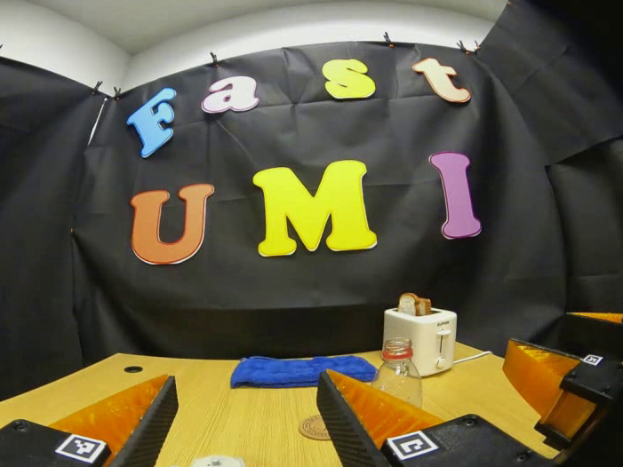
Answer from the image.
<question>What depth would a depth sensor at the camera report for the surface at (426,242), in millimeters? A rough figure will do.</question>
<answer>799</answer>
<question>Please report the distance between the lens and the surface at (279,134). I need it in millimeters. A rough figure will do.</question>
<answer>925</answer>
<question>Compute the depth of the wooden counter at (253,433) in camera coordinates. I need it in millimeters. A rough figure will do.</question>
<answer>337</answer>
